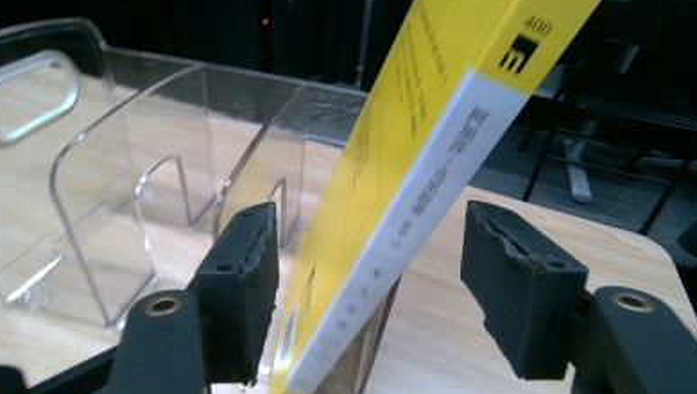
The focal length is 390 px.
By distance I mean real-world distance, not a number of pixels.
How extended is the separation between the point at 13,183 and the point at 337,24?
1885 mm

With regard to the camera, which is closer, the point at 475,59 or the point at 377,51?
the point at 475,59

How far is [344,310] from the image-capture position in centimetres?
13.6

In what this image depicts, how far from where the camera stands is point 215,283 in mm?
69

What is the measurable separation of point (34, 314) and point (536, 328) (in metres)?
0.29

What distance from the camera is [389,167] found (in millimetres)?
124

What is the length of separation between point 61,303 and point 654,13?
1460 mm

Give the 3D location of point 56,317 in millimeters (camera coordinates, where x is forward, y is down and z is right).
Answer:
(242, 78, -187)

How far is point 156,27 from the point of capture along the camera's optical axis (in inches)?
52.10

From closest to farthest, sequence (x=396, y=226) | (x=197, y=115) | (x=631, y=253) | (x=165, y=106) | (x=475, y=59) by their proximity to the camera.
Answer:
(x=475, y=59) < (x=396, y=226) < (x=165, y=106) < (x=197, y=115) < (x=631, y=253)

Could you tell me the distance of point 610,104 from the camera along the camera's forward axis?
127.8 cm

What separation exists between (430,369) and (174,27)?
1462 mm

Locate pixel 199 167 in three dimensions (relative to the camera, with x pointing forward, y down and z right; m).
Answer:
(0.301, -0.023, -0.116)

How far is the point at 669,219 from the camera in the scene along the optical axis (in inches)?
61.45

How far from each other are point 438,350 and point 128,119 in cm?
23.8

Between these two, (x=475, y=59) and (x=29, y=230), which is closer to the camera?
(x=475, y=59)

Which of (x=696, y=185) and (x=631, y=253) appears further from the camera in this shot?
(x=696, y=185)

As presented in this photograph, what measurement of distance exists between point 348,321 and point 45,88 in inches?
9.61

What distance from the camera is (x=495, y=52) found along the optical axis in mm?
83

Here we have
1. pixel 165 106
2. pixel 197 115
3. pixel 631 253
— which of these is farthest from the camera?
pixel 631 253

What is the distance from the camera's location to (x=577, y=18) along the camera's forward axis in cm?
7.8

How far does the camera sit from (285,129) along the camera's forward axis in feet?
0.78

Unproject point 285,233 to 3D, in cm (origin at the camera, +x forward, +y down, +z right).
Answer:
(30.1, 2.9, -4.9)
